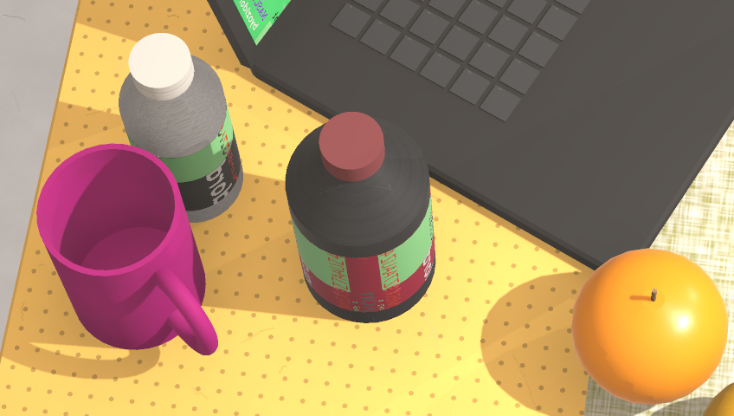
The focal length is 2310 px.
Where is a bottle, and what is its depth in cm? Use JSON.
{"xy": [183, 123], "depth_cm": 112.2}
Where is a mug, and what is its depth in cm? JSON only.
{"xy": [119, 230], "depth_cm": 120.7}
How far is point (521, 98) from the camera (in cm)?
121.7
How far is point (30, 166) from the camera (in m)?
1.925
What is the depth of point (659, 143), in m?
1.202
